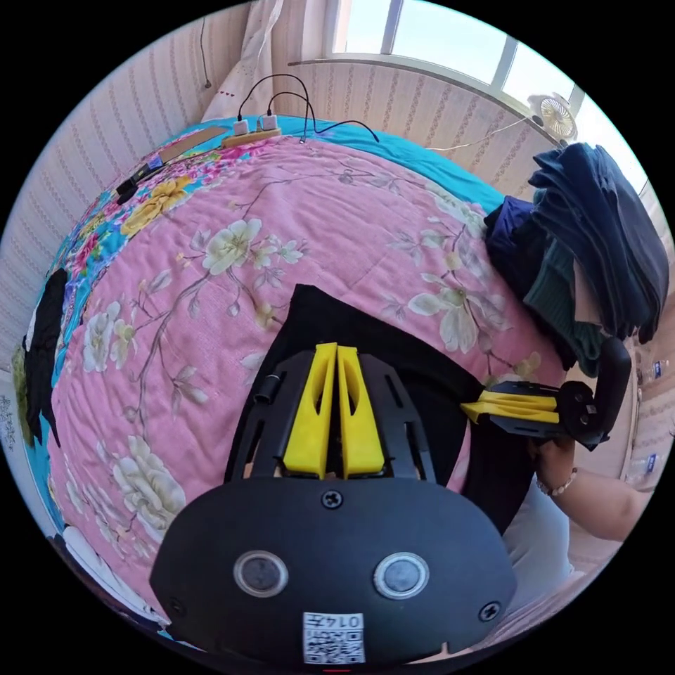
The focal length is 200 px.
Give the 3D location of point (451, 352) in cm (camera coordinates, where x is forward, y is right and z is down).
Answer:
(21.9, 13.3, 1.0)

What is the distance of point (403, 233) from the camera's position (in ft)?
0.909

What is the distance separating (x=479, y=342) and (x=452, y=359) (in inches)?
2.21

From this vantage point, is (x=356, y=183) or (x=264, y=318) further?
(x=356, y=183)

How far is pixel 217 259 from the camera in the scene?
0.757 ft

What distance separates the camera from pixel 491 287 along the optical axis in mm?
256

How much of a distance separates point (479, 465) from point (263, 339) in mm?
302

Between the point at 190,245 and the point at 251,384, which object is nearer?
the point at 251,384

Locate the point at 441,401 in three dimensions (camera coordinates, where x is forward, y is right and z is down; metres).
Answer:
(0.202, 0.113, 0.065)

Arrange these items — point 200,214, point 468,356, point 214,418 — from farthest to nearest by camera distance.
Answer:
point 200,214 → point 468,356 → point 214,418

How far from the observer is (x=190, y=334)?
20.2cm

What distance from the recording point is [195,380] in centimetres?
19.0

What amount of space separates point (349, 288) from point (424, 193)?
0.299m

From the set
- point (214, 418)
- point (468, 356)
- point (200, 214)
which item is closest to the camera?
point (214, 418)

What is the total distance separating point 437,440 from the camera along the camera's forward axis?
0.188 metres

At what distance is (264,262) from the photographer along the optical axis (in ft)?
0.777

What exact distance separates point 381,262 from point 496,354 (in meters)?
0.205

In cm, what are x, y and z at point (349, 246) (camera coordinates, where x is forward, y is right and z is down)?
(25.8, 1.1, -13.7)

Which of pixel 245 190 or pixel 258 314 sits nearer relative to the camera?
pixel 258 314

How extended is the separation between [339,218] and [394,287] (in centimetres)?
14.6

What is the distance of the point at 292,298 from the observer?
0.227 m

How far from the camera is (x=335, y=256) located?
0.251 metres

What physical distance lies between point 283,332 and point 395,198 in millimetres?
322
